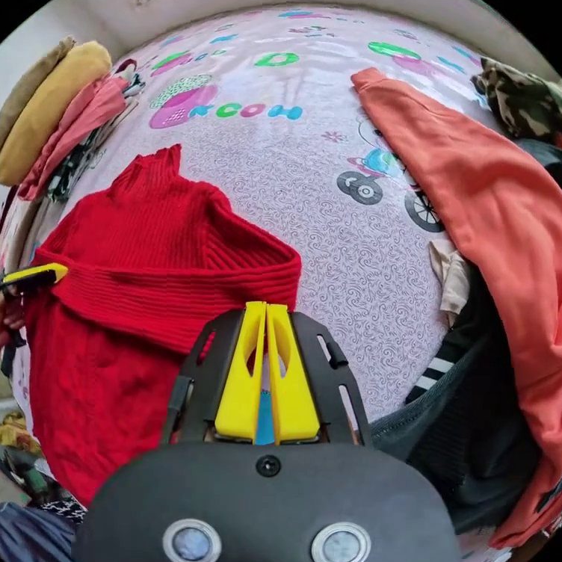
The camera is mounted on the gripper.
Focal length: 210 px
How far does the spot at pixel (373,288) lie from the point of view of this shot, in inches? ~8.2 inches
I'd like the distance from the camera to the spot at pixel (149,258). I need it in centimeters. ~24.2 centimeters
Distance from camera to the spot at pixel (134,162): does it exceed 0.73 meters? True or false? false
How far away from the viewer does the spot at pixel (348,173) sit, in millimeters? ~242 millimeters
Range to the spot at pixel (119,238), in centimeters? ~26.0 centimeters
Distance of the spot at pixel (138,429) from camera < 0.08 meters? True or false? false
